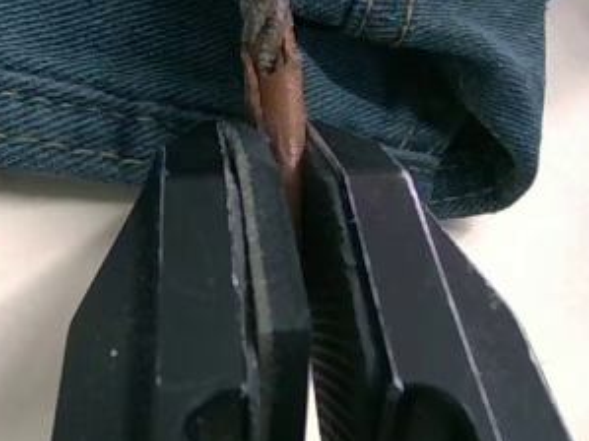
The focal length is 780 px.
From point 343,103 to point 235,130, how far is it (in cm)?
4.4

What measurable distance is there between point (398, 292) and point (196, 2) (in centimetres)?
5.9

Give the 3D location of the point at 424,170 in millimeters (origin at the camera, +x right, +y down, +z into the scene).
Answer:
(22, -9, 132)

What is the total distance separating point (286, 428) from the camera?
2.57 inches

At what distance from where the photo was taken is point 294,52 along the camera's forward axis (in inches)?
3.31

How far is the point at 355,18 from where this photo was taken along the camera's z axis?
11.4 cm

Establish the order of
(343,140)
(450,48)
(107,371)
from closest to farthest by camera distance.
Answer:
(107,371) < (343,140) < (450,48)

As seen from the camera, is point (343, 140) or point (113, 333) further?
point (343, 140)

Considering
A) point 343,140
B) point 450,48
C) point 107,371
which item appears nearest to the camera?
point 107,371

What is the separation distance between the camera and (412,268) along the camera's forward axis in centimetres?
6.7

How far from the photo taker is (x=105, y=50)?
9.8cm

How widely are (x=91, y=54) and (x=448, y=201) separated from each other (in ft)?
0.227

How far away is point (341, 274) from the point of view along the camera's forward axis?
0.068 meters

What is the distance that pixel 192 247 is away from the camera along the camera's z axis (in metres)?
0.064

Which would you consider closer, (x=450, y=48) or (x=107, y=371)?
(x=107, y=371)

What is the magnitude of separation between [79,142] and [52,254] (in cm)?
1.5

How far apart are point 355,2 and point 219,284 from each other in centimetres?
6.6

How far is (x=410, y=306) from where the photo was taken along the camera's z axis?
0.210 ft

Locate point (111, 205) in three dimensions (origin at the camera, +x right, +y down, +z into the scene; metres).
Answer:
(-0.025, -0.002, 0.103)

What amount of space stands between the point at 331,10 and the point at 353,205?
5.2 cm

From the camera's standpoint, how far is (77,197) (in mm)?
101

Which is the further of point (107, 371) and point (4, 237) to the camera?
point (4, 237)

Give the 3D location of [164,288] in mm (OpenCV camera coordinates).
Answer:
(-10, 5, 61)
